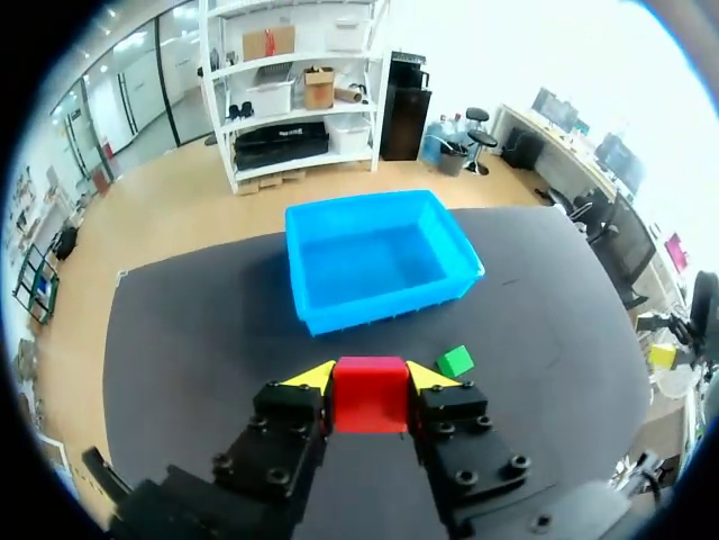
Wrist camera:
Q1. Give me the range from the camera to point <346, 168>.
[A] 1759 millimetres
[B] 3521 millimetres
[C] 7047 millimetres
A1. A

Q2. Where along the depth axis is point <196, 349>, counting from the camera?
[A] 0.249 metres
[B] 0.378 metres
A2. A

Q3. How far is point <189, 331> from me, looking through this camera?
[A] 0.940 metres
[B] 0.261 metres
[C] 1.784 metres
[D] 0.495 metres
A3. B

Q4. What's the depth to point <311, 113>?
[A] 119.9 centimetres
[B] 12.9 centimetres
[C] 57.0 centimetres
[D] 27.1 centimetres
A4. A

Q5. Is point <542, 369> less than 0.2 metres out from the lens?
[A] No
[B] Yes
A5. A

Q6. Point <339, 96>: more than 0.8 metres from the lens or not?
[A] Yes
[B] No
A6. A

